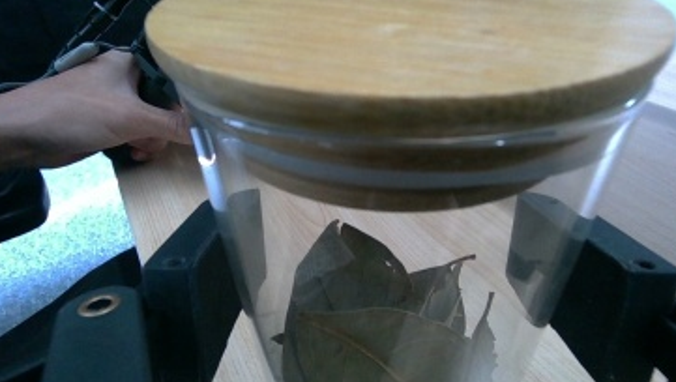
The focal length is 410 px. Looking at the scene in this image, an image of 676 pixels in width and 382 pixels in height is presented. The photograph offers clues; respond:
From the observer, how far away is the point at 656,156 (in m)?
0.291

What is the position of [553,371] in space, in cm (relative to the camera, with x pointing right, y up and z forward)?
(9.1, -7.6, 16.7)

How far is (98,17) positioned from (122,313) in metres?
0.290

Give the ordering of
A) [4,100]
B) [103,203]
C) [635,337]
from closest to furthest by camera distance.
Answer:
[635,337]
[4,100]
[103,203]

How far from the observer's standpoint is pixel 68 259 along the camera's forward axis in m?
1.182

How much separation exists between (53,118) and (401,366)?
0.881 ft

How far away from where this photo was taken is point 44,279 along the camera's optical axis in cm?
112.5

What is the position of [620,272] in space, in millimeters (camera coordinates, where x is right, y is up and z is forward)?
(49, -14, 69)

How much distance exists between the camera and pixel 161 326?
73mm

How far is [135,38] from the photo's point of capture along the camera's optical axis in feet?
0.880

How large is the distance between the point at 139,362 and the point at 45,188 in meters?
0.332

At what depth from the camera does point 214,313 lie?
8.1cm

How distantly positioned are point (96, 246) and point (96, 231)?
7.0 centimetres

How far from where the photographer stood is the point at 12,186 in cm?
27.4

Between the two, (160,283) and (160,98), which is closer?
(160,283)

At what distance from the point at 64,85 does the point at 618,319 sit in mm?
306

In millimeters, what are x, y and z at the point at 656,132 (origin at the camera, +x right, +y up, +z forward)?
(257, 48, 318)

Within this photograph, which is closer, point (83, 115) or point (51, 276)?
point (83, 115)

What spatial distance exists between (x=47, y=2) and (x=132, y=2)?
0.802m

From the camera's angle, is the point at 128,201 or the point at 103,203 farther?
the point at 103,203

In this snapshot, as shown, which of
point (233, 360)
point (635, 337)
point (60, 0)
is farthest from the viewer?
point (60, 0)

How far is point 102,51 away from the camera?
0.925ft

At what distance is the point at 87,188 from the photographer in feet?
4.704
